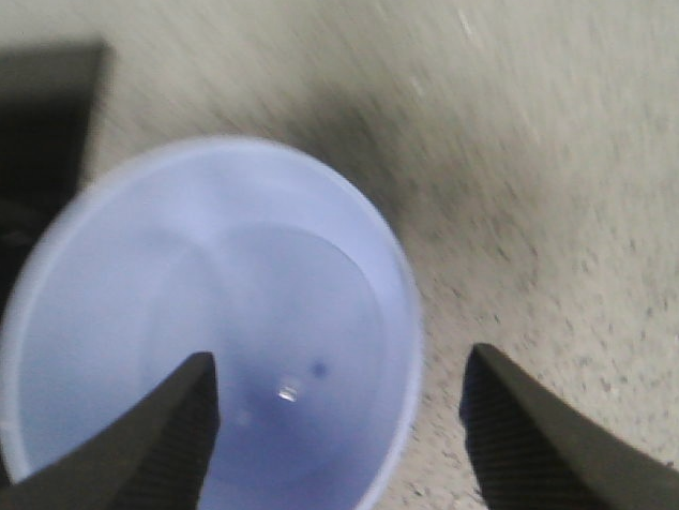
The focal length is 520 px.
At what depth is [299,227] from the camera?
0.223 metres

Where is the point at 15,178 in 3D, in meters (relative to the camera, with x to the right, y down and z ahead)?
(-0.177, -0.042, 0.290)

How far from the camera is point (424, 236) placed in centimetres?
23.5

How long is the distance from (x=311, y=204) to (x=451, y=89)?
0.317 feet

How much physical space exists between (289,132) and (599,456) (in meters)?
0.218

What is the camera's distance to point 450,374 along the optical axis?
0.221 m

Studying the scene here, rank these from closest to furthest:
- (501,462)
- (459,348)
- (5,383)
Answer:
(501,462), (5,383), (459,348)

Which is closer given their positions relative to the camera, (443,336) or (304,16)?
(443,336)

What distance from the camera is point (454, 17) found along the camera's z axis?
0.839 ft

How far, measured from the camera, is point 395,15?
263mm

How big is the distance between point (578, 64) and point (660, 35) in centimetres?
3.6

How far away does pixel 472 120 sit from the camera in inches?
9.49

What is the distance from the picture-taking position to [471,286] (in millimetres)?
226

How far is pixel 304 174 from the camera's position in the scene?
0.614 feet

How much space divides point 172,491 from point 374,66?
221 millimetres

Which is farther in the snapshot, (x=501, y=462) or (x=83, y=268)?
(x=83, y=268)

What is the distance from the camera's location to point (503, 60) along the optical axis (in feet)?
0.801

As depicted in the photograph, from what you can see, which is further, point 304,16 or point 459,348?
point 304,16

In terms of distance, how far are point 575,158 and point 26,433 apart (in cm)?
24.0

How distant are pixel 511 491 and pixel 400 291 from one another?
0.096 metres

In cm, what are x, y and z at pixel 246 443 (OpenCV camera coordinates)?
(-3.8, 7.8, 22.0)

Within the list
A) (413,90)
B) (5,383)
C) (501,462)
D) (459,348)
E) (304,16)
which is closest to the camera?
(501,462)

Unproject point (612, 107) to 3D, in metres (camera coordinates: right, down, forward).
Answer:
(0.119, -0.064, 0.228)
